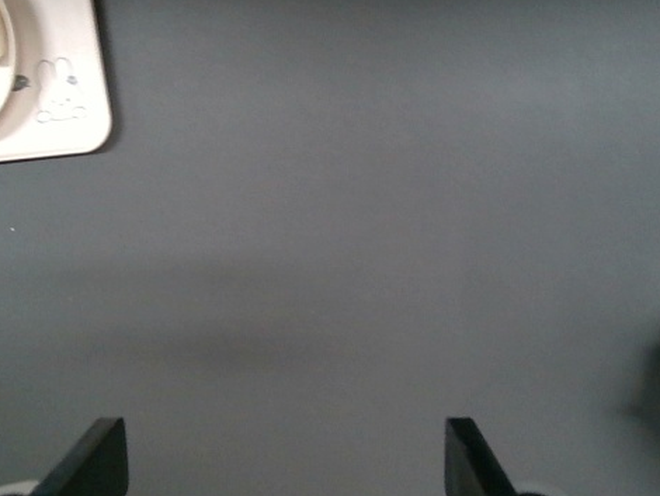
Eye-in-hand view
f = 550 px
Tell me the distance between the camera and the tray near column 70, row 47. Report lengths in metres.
0.545 meters
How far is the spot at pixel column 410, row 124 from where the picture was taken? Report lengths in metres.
0.533 meters
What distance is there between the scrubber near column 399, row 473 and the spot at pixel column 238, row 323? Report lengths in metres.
This image doesn't seem to have a scrubber in it.
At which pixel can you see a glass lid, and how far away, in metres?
This photo doesn't show any glass lid.
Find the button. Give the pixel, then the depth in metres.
I can't see the button here.
